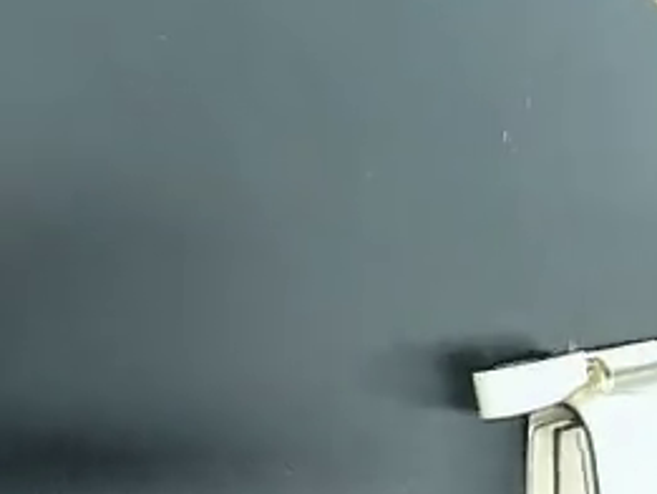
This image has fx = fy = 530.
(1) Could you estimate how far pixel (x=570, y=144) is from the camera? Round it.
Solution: around 0.28 m
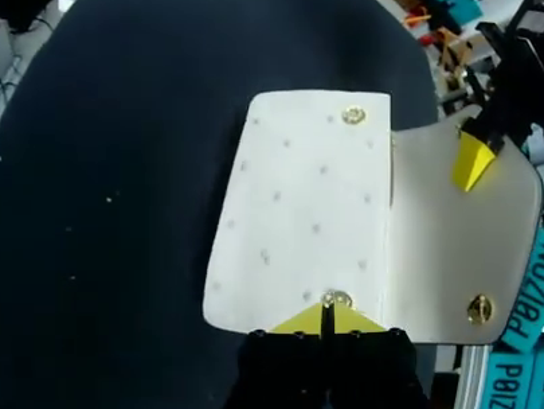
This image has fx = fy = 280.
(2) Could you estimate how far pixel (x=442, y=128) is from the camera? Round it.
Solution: around 0.20 m
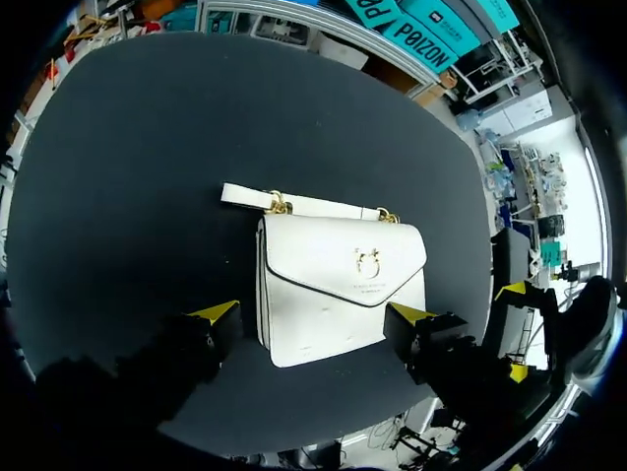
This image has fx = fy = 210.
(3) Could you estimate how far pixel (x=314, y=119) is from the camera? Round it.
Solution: around 0.27 m
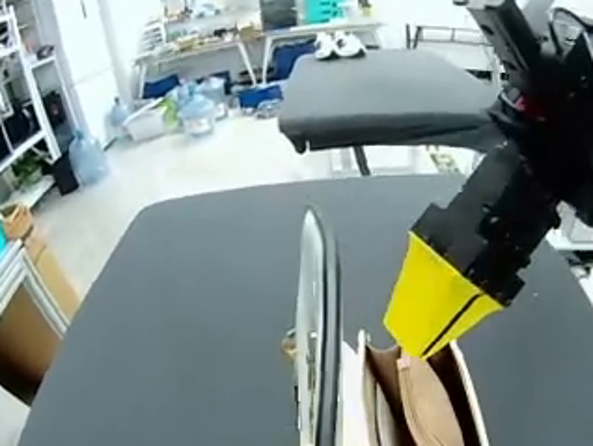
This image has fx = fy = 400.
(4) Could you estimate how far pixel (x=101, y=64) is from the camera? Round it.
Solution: around 3.82 m
